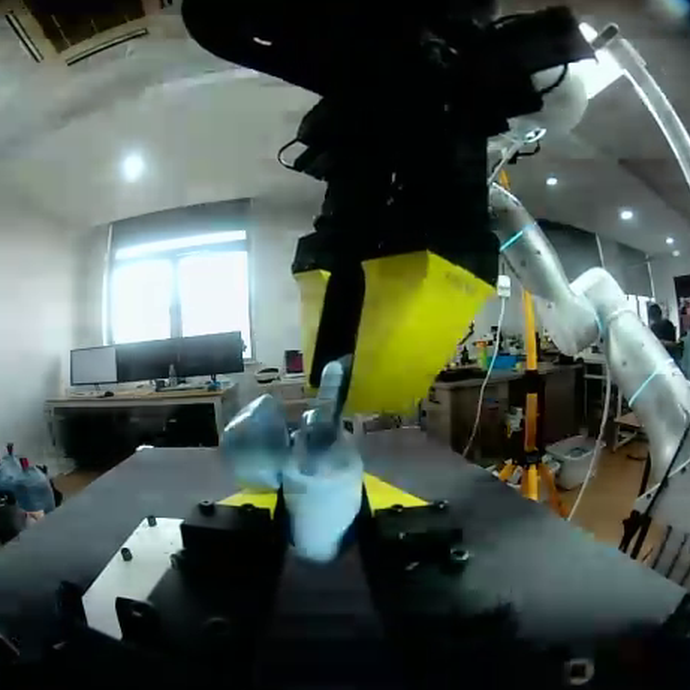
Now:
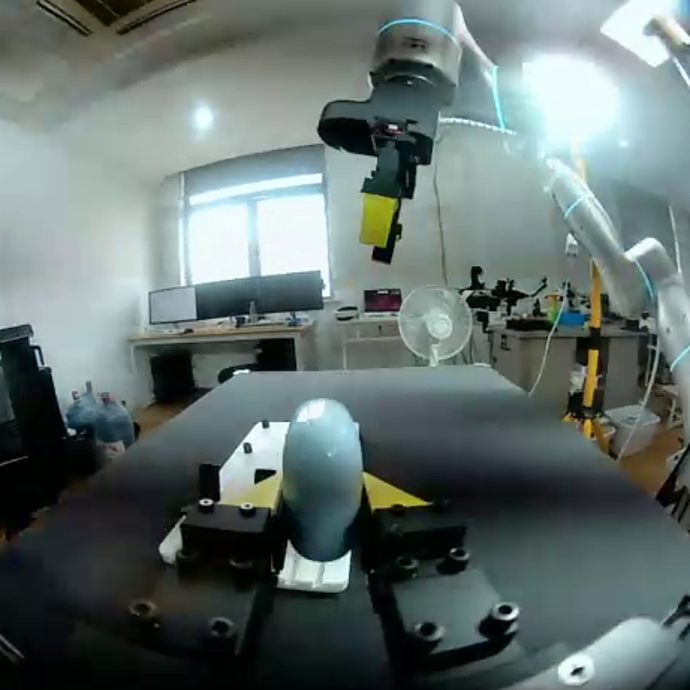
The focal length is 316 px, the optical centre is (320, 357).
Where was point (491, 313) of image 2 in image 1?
hidden
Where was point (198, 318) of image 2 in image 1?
[118, 380]
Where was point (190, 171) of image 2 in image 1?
[118, 223]
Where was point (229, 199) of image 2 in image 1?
[154, 255]
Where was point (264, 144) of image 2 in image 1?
[190, 198]
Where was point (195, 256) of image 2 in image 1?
[117, 314]
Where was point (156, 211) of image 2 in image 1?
[82, 264]
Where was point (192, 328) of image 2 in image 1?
[112, 391]
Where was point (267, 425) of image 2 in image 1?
[155, 521]
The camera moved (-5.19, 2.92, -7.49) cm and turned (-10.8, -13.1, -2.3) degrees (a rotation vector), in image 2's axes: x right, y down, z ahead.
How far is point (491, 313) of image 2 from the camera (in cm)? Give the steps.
Match in image 1: hidden, so can't triangulate
Depth by eye: about 175.6 cm
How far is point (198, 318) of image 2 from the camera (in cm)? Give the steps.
Match in image 1: (118, 380)
Lens distortion: too large to triangulate
Depth by eye: about 270.1 cm
